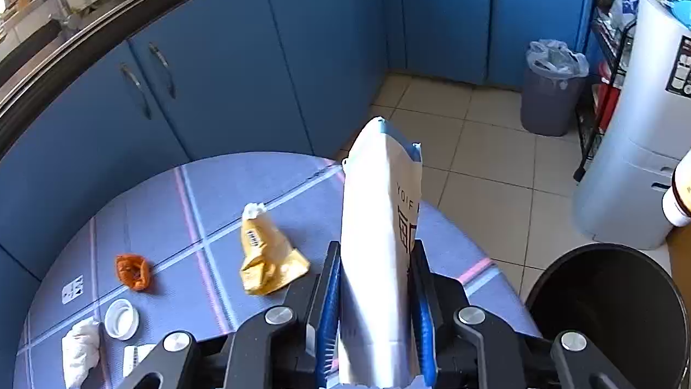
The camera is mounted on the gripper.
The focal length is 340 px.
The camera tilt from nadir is 41°.
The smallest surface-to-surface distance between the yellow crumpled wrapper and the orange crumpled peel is 10.4 centimetres.
